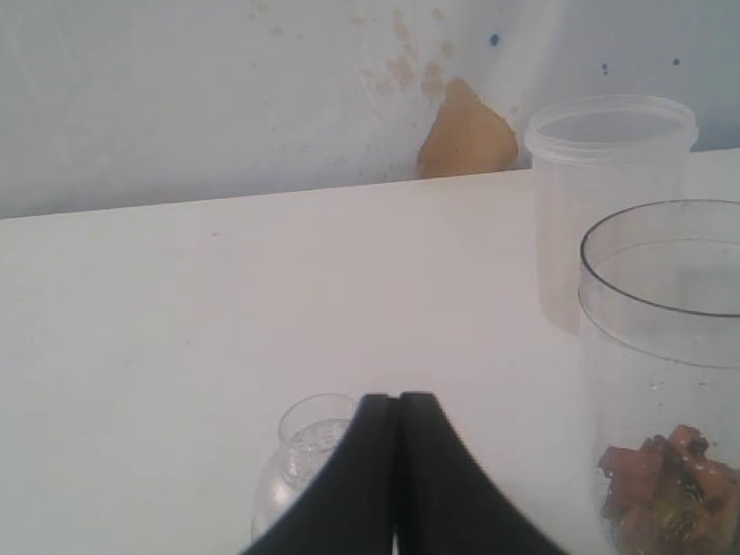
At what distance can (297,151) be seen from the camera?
66.4 centimetres

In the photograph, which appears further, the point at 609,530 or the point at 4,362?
the point at 4,362

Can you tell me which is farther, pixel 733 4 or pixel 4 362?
pixel 733 4

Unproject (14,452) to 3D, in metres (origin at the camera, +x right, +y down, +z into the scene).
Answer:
(-0.206, 0.101, 0.393)

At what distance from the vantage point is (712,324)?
0.201 meters

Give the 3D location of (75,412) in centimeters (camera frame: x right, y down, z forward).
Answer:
(-18.2, 8.3, 41.8)

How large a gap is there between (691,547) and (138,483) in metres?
0.268

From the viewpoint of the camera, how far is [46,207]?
717 millimetres

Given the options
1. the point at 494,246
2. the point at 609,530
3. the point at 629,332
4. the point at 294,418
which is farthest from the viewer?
the point at 494,246

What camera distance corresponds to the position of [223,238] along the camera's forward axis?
0.604m

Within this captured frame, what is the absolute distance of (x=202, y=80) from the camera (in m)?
0.629

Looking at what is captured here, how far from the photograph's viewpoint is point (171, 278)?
551mm

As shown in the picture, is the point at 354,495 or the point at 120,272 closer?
the point at 354,495

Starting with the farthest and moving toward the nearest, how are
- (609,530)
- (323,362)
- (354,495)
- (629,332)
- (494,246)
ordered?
(494,246) > (323,362) > (609,530) > (629,332) > (354,495)

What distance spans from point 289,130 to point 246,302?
222 mm

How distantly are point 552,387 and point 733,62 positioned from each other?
408 millimetres

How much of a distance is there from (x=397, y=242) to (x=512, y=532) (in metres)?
0.488

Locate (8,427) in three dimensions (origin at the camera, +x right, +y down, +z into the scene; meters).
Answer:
(-0.220, 0.091, 0.414)

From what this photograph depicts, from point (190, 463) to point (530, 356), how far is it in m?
0.208

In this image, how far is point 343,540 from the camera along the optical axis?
72mm

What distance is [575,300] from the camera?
0.418 metres

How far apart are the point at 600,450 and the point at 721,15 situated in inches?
19.09

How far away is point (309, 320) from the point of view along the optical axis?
1.548 feet
